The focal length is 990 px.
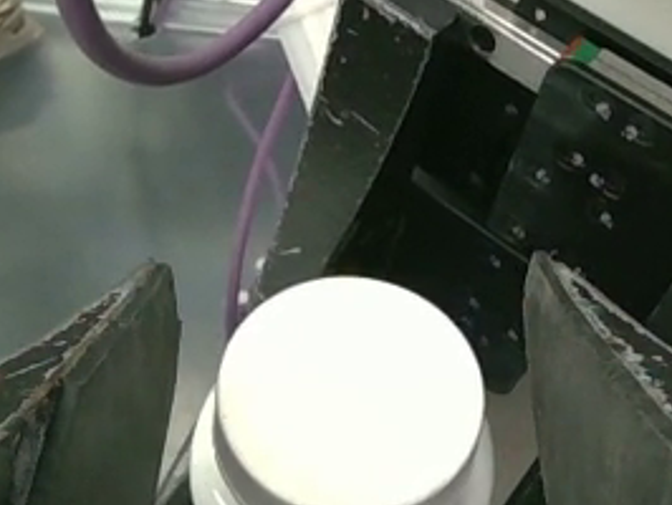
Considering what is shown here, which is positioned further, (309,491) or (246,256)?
(246,256)

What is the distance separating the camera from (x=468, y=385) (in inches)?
5.71

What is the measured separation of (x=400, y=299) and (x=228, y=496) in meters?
0.039

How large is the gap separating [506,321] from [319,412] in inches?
3.57

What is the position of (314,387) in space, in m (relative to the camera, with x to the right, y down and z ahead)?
(-0.003, 0.019, 0.143)

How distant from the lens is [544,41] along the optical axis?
181mm

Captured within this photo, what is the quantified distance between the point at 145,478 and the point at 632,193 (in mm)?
99

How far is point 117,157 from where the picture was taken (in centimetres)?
75.4

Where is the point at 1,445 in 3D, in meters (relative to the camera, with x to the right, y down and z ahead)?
(-0.027, 0.016, 0.084)

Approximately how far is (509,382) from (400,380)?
0.321ft

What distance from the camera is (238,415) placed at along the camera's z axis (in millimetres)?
140

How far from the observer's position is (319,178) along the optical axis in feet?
0.639

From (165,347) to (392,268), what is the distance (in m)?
0.099

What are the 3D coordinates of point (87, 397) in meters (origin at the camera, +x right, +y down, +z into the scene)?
(-0.024, 0.014, 0.100)

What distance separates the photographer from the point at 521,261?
0.207 metres

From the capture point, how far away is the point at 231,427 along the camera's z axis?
139mm

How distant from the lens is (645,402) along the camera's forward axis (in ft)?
0.307

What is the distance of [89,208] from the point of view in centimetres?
72.6

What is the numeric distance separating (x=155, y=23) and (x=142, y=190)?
17.7 cm
